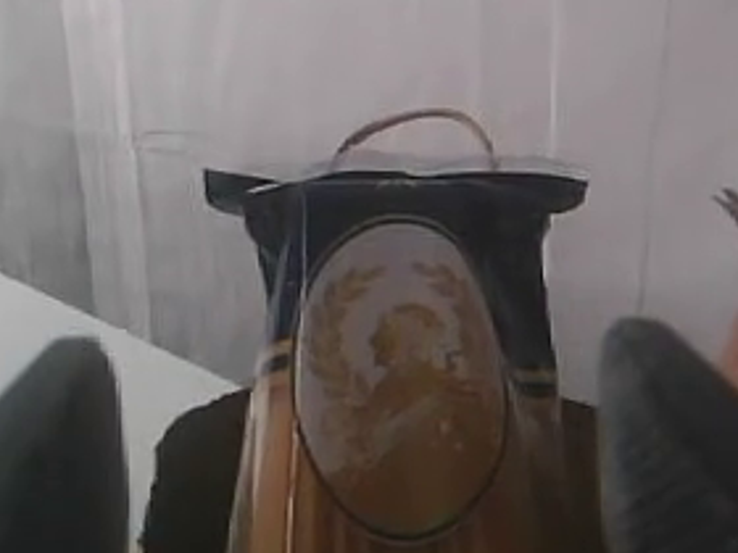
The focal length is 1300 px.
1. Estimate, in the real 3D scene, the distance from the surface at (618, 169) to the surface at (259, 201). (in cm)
36.4 centimetres
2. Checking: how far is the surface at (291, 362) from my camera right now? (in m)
0.293 metres
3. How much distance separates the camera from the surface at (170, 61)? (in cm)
84.8 centimetres
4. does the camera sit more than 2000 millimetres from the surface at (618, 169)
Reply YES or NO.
NO
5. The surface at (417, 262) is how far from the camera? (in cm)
30.5 centimetres
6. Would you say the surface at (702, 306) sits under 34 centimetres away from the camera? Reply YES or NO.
NO
